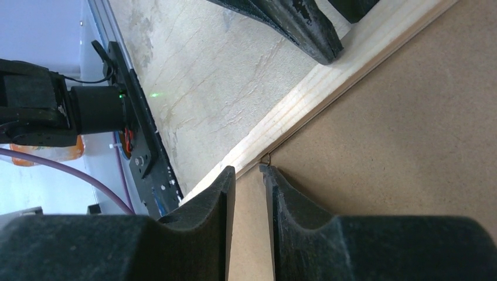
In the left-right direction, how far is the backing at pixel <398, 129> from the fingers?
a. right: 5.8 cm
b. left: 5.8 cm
a. right: 5.8 cm
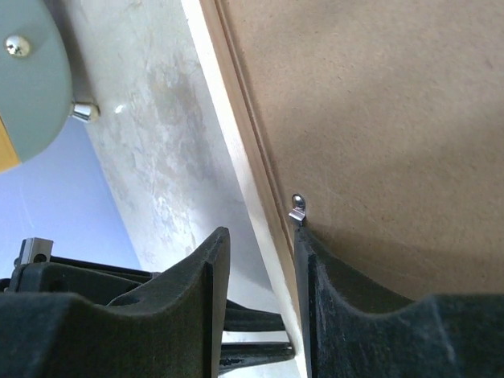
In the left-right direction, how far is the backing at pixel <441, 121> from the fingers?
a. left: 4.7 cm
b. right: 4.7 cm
b. right: 4.7 cm
